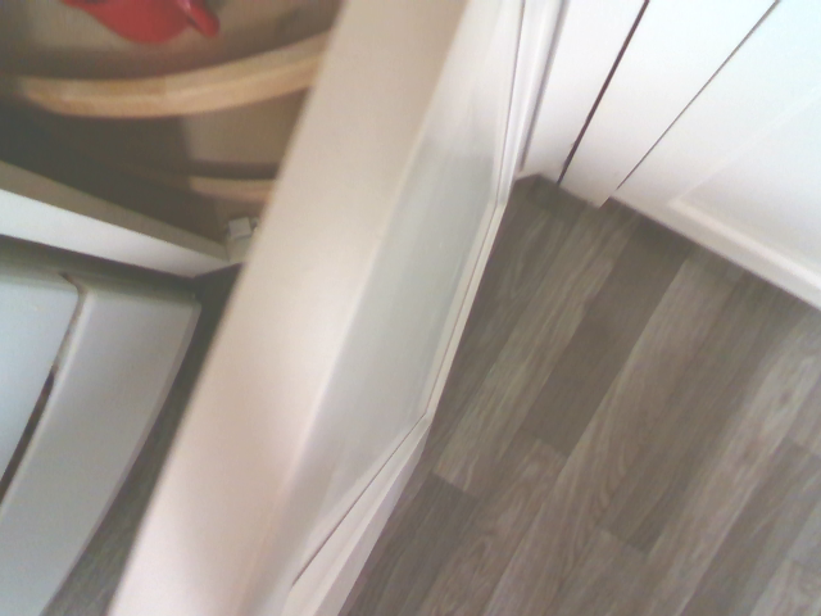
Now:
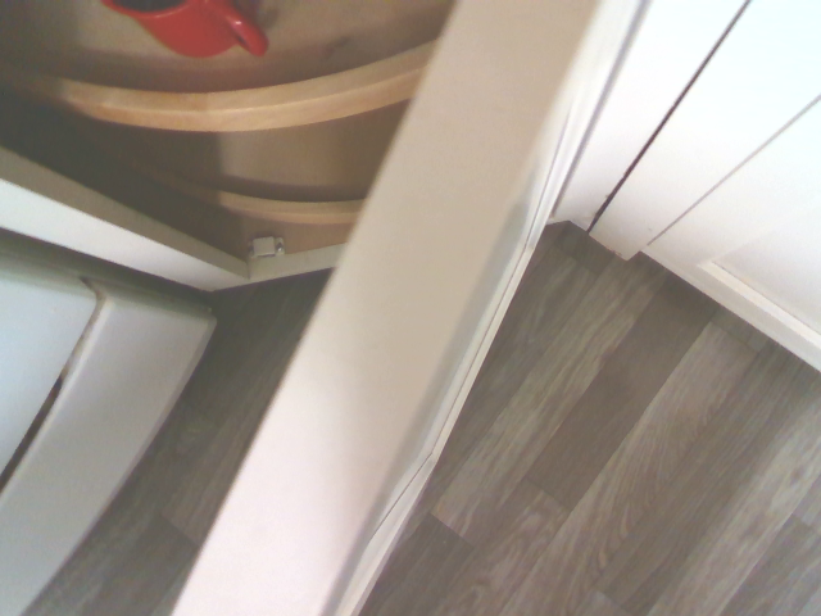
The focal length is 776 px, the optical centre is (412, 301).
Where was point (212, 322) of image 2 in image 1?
[196, 308]
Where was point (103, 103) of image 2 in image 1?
[63, 96]
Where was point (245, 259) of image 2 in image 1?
[223, 242]
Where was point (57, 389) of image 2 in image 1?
[48, 386]
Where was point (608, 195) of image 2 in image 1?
[573, 144]
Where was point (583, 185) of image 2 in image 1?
[547, 135]
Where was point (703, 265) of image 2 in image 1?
[673, 202]
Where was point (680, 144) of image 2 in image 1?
[635, 83]
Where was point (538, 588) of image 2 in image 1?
[543, 533]
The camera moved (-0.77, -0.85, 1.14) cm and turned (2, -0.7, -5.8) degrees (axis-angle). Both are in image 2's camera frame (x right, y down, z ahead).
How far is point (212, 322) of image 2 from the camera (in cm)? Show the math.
Match in image 1: (196, 308)
Lens distortion: small
Without the rotation = (196, 308) rotated by (-2, 0.7, 5.8) degrees = (205, 314)
Parallax in y = 314 − 322 = -8 px, too small to triangulate
Depth ≈ 86.2 cm
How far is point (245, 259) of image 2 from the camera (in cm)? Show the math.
Match in image 1: (223, 242)
Lens distortion: small
Without the rotation = (223, 242) rotated by (-2, 0.7, 5.8) degrees = (239, 251)
Parallax in y = 251 − 259 = -8 px, too small to triangulate
Depth ≈ 84.7 cm
